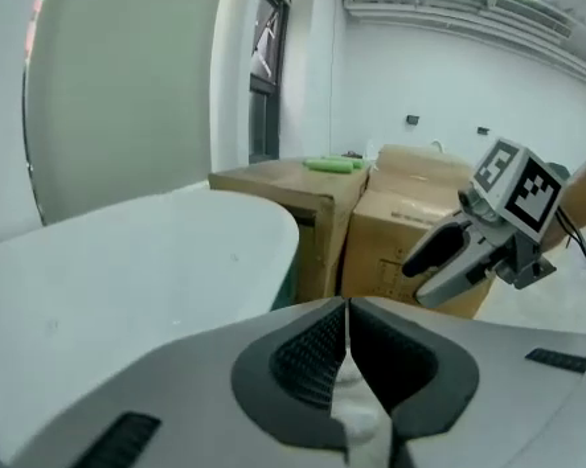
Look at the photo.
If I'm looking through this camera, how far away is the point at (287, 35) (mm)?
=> Along the camera's viewing axis, the point at (287, 35) is 1195 millimeters out.
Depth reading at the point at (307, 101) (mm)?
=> In this image, the depth of the point at (307, 101) is roughly 1475 millimeters.
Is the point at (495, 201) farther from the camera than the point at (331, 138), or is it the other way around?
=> When the point at (495, 201) and the point at (331, 138) are compared by camera distance, the farther is the point at (331, 138).
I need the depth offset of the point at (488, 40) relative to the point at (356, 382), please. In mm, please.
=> The additional distance from the camera to the point at (488, 40), beyond the point at (356, 382), is 504 millimeters.
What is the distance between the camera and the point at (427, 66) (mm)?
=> From where the picture was taken, the point at (427, 66) is about 1692 millimeters away.
